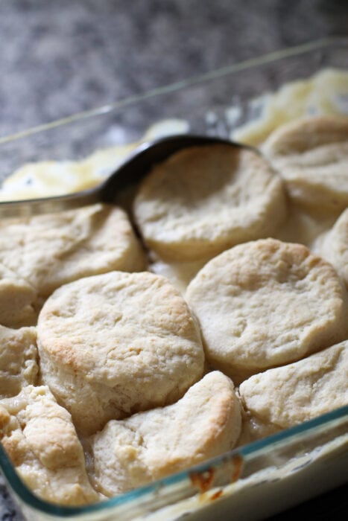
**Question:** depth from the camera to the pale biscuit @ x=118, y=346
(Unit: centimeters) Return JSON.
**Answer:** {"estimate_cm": 43}

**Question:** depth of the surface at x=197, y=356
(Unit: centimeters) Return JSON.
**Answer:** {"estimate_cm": 43}

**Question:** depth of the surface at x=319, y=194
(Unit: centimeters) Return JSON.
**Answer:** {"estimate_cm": 50}

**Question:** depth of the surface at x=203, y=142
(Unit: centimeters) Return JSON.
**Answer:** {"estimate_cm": 53}

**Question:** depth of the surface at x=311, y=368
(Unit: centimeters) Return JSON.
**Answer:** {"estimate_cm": 42}

